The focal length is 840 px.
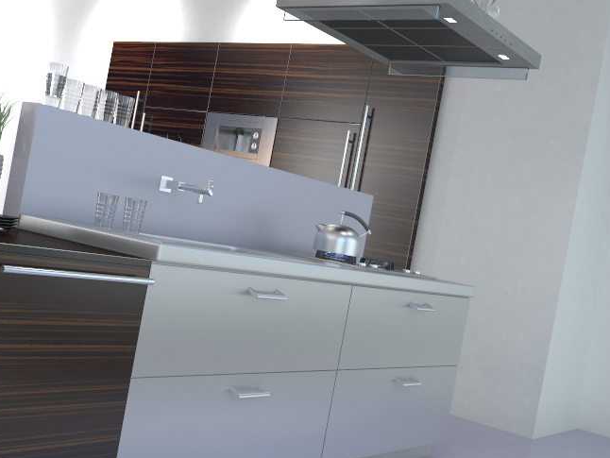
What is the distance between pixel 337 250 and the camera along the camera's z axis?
12.5ft

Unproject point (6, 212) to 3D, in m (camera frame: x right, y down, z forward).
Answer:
(-1.06, -0.06, 3.02)

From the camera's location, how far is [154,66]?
7673 mm

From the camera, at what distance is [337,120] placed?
6360 millimetres

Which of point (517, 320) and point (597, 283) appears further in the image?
point (597, 283)

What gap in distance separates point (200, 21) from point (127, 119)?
14.4ft

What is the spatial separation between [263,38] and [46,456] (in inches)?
203

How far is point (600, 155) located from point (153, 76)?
13.4 feet

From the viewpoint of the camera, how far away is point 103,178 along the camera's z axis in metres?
3.24

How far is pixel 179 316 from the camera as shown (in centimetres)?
267

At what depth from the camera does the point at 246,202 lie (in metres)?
3.90

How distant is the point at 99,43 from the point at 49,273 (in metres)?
6.51

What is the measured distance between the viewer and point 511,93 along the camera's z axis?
559 cm

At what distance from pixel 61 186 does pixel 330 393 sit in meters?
1.33

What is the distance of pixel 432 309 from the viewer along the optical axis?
3.87 meters

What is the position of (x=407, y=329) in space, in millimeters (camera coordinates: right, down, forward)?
(470, 459, 3819)

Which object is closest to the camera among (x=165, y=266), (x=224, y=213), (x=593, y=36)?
(x=165, y=266)

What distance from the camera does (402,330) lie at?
12.4 feet

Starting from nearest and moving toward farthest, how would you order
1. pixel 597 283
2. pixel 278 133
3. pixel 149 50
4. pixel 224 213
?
pixel 224 213
pixel 597 283
pixel 278 133
pixel 149 50

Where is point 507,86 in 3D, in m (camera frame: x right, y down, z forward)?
(1.36, -0.96, 5.61)

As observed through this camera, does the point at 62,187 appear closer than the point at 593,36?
Yes

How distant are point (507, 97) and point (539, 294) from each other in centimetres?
134

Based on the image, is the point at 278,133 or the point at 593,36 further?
the point at 278,133
